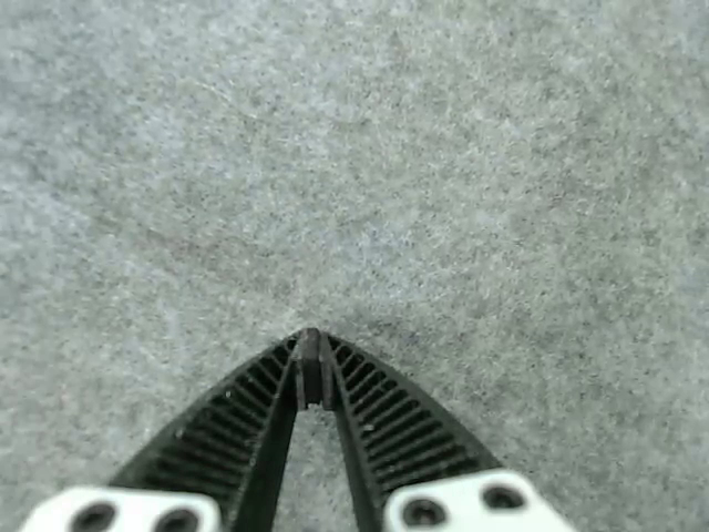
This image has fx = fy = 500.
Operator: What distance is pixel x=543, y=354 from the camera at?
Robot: The depth is 15.0 centimetres.
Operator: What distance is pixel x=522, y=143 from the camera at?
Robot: The depth is 15.3 centimetres.
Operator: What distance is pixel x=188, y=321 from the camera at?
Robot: The depth is 14.0 centimetres.
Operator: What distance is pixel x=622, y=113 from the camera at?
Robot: The depth is 15.6 centimetres.
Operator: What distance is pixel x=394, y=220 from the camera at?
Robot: The depth is 14.8 centimetres.
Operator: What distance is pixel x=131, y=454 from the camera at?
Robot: The depth is 13.7 centimetres.
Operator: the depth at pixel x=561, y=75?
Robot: It's about 15.5 centimetres away.
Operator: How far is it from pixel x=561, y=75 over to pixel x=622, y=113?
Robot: Around 2.2 centimetres, point to point.
